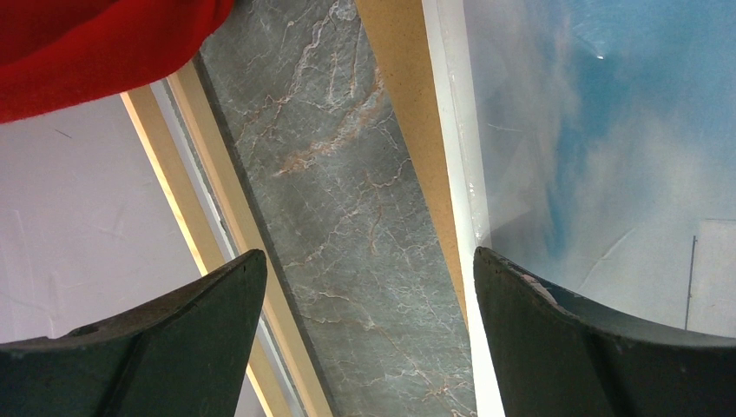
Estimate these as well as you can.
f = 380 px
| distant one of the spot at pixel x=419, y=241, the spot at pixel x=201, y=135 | the spot at pixel x=201, y=135 |
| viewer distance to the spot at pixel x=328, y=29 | 0.155m |
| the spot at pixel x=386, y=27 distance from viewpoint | 0.138m |
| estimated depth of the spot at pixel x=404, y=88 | 0.144m |
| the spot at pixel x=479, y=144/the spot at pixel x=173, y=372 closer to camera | the spot at pixel x=173, y=372 |
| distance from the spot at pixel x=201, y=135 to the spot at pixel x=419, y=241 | 0.140m |
